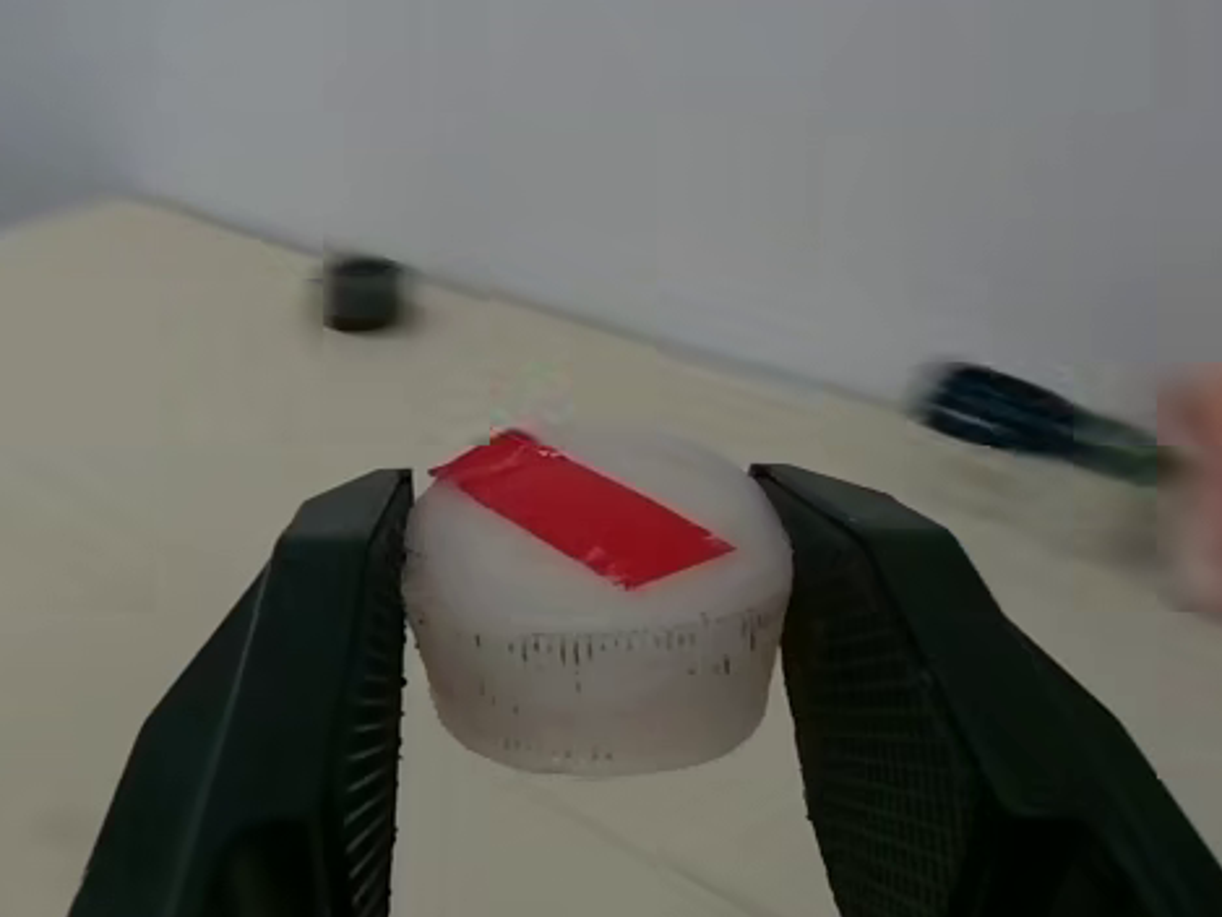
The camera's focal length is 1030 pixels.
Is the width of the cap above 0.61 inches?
Yes.

